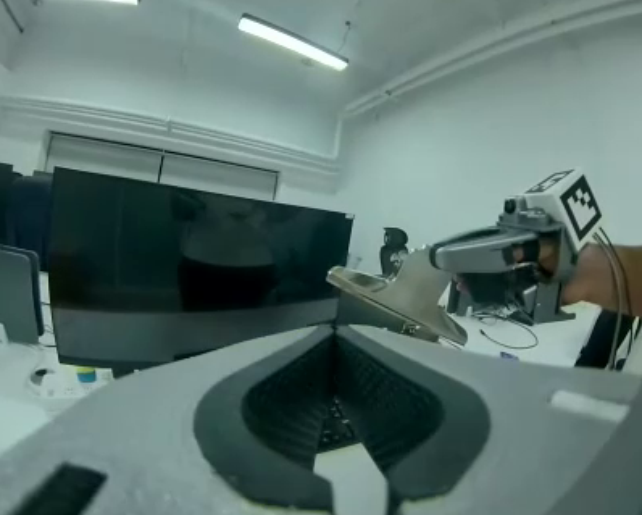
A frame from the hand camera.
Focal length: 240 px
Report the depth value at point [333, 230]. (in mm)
576 mm
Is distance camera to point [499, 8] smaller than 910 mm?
no
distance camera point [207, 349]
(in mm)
489 mm
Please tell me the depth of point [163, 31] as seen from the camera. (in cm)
199.0 cm
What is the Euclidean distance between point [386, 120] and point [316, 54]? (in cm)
140.6 cm
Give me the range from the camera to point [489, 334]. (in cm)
100.1 cm
